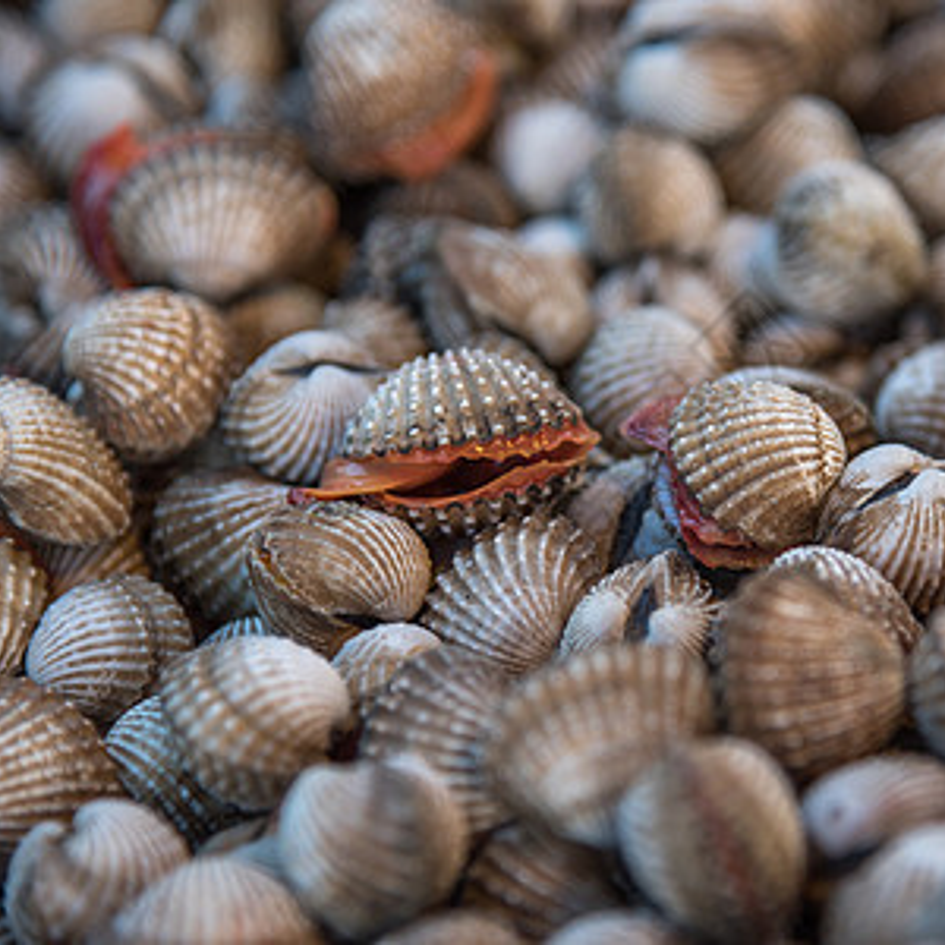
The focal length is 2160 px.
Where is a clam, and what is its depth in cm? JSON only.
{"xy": [458, 442], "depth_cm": 30.3}
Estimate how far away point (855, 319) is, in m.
0.366
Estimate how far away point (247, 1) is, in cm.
41.0
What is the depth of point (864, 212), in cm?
35.7
